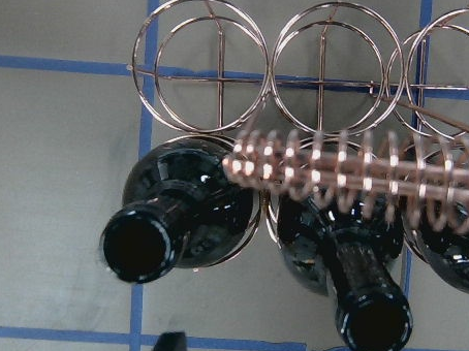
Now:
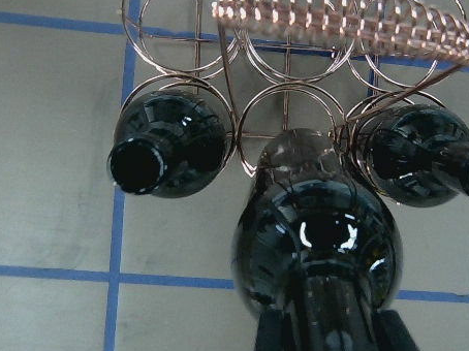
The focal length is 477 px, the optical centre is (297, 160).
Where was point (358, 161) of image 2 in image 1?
[405, 226]
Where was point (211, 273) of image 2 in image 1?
[239, 334]
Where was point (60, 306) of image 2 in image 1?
out of view
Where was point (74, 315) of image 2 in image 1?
out of view
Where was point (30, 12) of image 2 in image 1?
[39, 55]
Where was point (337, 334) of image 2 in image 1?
out of view
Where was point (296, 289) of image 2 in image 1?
moved
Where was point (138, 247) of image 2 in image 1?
[161, 306]
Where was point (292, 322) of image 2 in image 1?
on the gripper
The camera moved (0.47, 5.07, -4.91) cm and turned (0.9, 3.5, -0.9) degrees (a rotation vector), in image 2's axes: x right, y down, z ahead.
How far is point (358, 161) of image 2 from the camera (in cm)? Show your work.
Match in image 1: (405, 226)
Lens distortion: small
Without the rotation = (405, 226) rotated by (-0.9, -3.5, 0.9) degrees = (374, 234)
Shift in y = 234 − 161 = 73 px
Pixels from centre = 234 − 160 = 74 px
Depth = (focal length × move down − pixels from centre × move ahead) ÷ shift = (477 × 5.07 − 74 × (-4.91)) ÷ 73 = (2418.39 − (-363.34)) ÷ 73 = 2781.73 ÷ 73 = 38.1 cm
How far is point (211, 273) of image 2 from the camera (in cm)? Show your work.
Match in image 1: (239, 334)
Lens distortion: small
Without the rotation = (239, 334) rotated by (-0.9, -3.5, 0.9) degrees = (206, 343)
Shift in y = 343 − 273 = 70 px
Pixels from centre = 343 − 160 = 183 px
Depth = (focal length × move down − pixels from centre × move ahead) ÷ shift = (477 × 5.07 − 183 × (-4.91)) ÷ 70 = (2418.39 − (-898.53)) ÷ 70 = 3316.92 ÷ 70 = 47.4 cm
